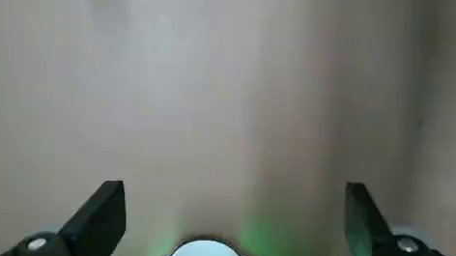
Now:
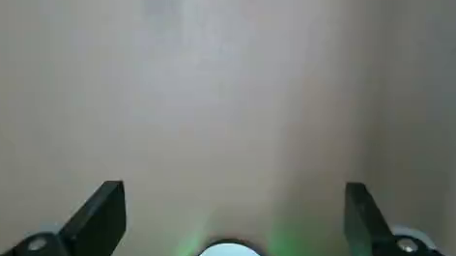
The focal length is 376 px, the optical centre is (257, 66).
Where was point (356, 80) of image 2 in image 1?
[311, 67]
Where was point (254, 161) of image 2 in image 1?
[218, 156]
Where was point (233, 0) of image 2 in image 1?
out of view
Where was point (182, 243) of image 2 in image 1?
[154, 245]
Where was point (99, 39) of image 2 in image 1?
[48, 45]
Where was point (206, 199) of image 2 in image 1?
[174, 198]
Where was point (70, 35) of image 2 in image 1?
[16, 43]
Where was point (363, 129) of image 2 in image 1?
[323, 115]
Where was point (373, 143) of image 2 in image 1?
[334, 128]
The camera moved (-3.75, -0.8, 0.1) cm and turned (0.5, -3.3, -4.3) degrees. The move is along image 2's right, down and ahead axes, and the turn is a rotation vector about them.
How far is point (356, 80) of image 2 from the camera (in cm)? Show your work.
Match in image 1: (311, 67)
Lens distortion: small
With the camera's turn undone = (311, 67) rotated by (-0.5, 3.3, 4.3) degrees = (333, 75)
Shift in x = 333 - 356 = -23 px
Pixels from centre = 333 - 257 = 76 px
Depth = (focal length × move right - pixels from centre × move ahead) / shift = (376 × (-3.75) - 76 × 0.1) / (-23) = (-1410 - 7.6) / (-23) = -1417.6 / (-23) = 61.6 cm
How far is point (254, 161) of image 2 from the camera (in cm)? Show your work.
Match in image 1: (218, 156)
Lens distortion: small
With the camera's turn undone = (218, 156) rotated by (-0.5, 3.3, 4.3) degrees = (233, 157)
Shift in x = 233 - 254 = -21 px
Pixels from centre = 233 - 257 = -24 px
Depth = (focal length × move right - pixels from centre × move ahead) / shift = (376 × (-3.75) - (-24) × 0.1) / (-21) = (-1410 - (-2.4)) / (-21) = -1407.6 / (-21) = 67.0 cm
